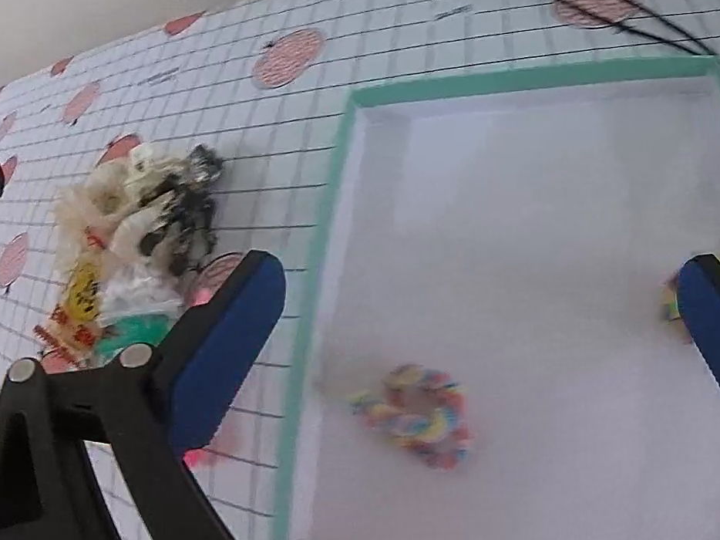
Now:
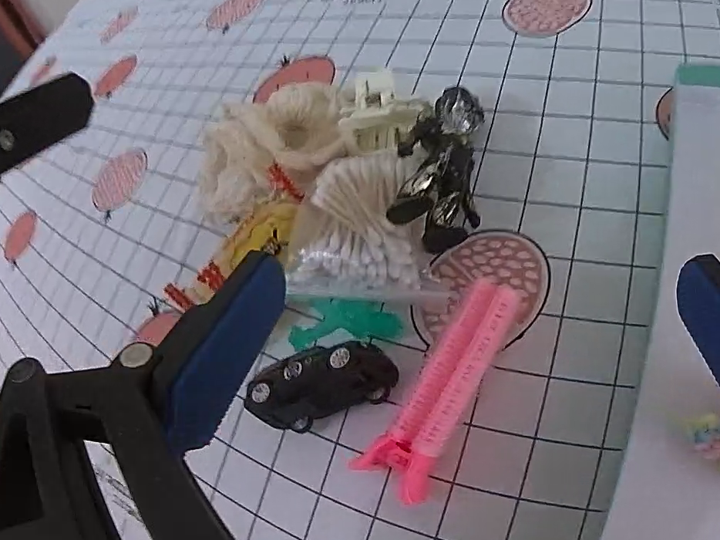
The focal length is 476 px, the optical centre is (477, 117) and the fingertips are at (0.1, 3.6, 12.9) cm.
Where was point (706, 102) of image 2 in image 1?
[387, 119]
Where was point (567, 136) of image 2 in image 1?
[285, 170]
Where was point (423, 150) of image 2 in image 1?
[167, 199]
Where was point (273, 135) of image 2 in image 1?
[88, 205]
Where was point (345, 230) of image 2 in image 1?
[124, 267]
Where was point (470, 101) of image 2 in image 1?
[206, 155]
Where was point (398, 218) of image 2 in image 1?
[144, 252]
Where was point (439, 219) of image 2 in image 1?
[177, 250]
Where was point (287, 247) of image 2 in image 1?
[99, 285]
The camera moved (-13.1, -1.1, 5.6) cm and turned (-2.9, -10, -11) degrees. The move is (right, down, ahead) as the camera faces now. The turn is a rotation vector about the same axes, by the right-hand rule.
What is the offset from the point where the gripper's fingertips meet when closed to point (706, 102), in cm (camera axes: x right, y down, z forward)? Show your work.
Same point in image 1: (387, 119)
Lens distortion: too large to triangulate
Estimated depth ≈ 25.3 cm
Right of the camera ≈ 13.3 cm
Down from the camera ≈ -0.8 cm
From the fingertips = (right, down, depth) - fingertips = (13.3, -0.8, 25.3) - (0.1, 3.6, 12.9) = (13.2, -4.4, 12.4) cm
Between the fingers? no
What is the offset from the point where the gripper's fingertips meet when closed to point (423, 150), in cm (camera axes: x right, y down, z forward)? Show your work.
Same point in image 1: (167, 199)
Lens distortion: too large to triangulate
Estimated depth ≈ 23.4 cm
Right of the camera = (x - centre x) * depth / focal length = (423 - 477) * 23.4 / 476 = -2.7 cm
Down from the camera = (y - centre y) * depth / focal length = (150 - 117) * 23.4 / 476 = 1.6 cm
From the fingertips = (right, down, depth) - fingertips = (-2.7, 1.6, 23.4) - (0.1, 3.6, 12.9) = (-2.8, -2.0, 10.5) cm
Between the fingers? no
